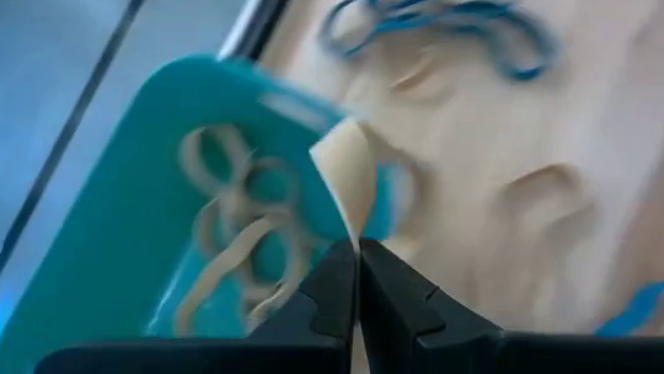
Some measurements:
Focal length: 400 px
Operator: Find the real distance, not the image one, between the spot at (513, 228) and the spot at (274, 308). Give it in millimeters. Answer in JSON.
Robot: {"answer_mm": 187}
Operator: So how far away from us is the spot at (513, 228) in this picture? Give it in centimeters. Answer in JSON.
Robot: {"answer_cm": 28.5}
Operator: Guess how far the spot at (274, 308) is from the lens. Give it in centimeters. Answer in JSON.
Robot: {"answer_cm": 31.1}
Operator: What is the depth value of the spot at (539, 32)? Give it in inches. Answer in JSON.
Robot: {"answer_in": 12.1}
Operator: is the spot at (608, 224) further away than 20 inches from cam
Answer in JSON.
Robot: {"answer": false}
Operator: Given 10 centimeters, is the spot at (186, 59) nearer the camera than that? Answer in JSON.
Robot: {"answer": false}
